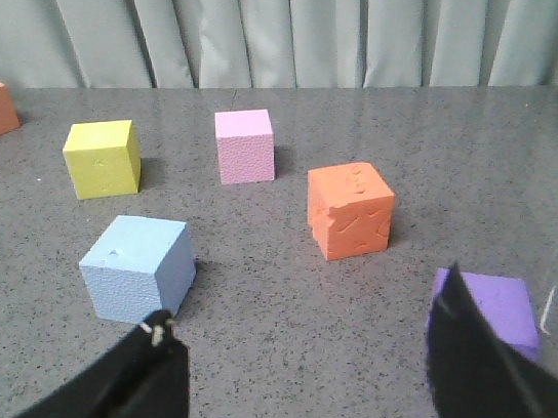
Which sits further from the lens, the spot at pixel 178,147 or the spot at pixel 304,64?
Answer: the spot at pixel 304,64
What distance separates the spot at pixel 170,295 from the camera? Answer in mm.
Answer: 396 mm
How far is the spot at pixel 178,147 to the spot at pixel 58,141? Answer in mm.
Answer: 156 mm
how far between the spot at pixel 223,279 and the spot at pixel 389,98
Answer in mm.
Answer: 422 mm
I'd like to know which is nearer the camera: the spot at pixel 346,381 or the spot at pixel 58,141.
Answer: the spot at pixel 346,381
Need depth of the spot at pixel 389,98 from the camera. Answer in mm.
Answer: 733 mm
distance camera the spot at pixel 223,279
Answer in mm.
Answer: 441 mm
